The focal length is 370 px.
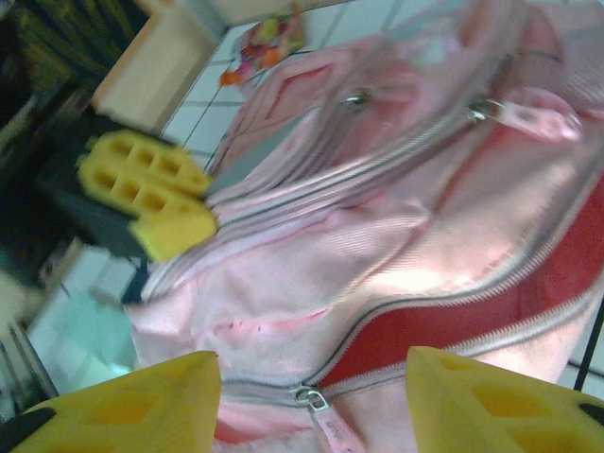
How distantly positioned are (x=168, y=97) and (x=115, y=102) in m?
0.111

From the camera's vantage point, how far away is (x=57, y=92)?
0.197 meters

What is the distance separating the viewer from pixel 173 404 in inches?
2.59

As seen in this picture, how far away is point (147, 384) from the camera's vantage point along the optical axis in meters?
0.073

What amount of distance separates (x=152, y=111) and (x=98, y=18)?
181 mm

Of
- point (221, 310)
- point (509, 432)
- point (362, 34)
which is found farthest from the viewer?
point (362, 34)

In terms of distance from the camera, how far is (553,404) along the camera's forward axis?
0.203 ft

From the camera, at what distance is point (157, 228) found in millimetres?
169

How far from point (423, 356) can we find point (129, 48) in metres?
0.832

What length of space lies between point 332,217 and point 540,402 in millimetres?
96

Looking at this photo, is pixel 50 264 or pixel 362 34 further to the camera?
pixel 362 34

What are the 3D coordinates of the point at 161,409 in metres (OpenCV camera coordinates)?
(-0.024, 0.032, 0.063)

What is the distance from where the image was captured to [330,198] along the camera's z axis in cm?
14.8

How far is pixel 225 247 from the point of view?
177 mm

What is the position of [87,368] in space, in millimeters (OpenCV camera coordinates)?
(-290, 192, 497)

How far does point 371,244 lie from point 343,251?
11 millimetres

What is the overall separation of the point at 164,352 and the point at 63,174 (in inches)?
4.43

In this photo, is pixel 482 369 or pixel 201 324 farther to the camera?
pixel 201 324

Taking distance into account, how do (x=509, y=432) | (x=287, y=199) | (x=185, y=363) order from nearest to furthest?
(x=509, y=432), (x=185, y=363), (x=287, y=199)

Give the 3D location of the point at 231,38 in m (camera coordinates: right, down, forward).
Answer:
(-0.142, -0.377, 0.748)

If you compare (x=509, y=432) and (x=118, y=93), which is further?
(x=118, y=93)

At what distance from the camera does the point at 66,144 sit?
177 mm

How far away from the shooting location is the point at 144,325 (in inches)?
8.99
